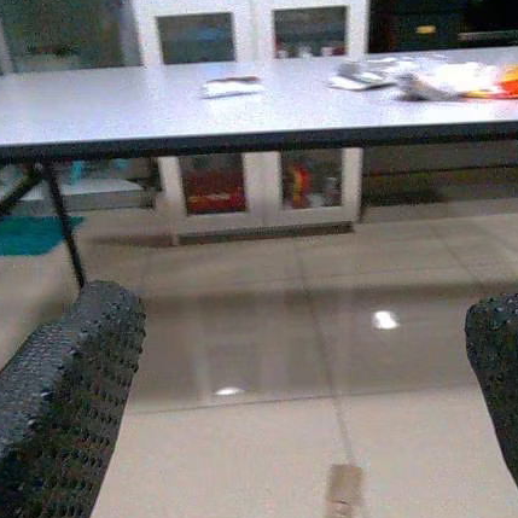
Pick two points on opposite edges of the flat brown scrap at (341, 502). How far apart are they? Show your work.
True size ≈ 6.3 cm
Edge pixels: (326, 501), (359, 505)
Size in the image = √((359 − 326)² + (505 − 501)²) = 33 px
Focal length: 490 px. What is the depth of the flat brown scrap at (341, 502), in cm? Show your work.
Depth = focal length × true size ÷ size in the image = 490 × 6.3 ÷ 33 = 93.5 cm
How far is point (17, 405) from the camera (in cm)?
6.2
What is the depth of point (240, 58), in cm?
158.1
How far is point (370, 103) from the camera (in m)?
0.716
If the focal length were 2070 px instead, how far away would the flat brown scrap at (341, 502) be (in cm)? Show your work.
Depth = focal length × true size ÷ size in the image = 2070 × 6.3 ÷ 33 = 395.2 cm
